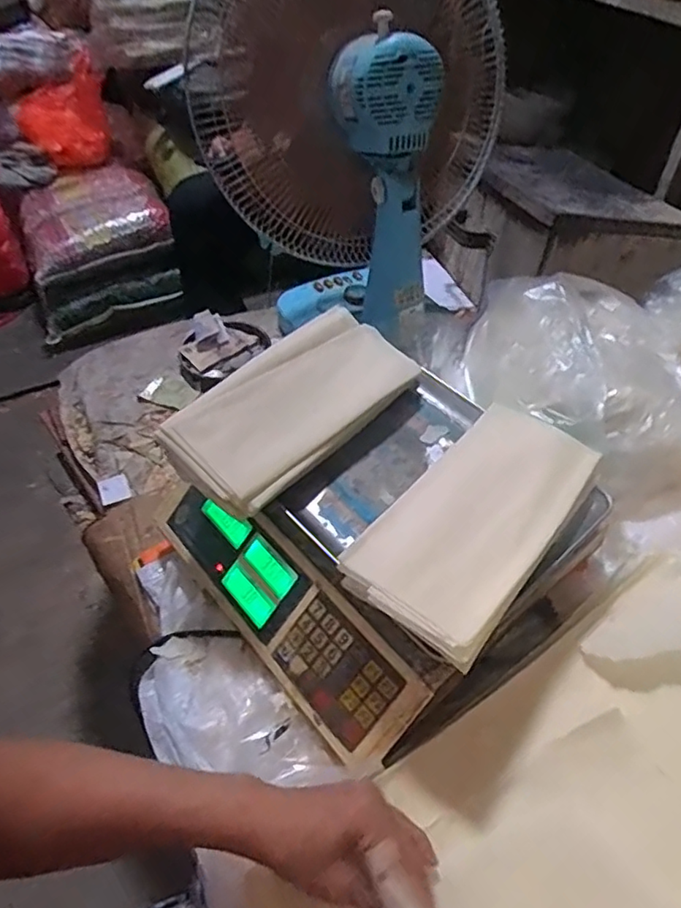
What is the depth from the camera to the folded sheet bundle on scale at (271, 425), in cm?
56.6
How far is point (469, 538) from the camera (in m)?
0.479
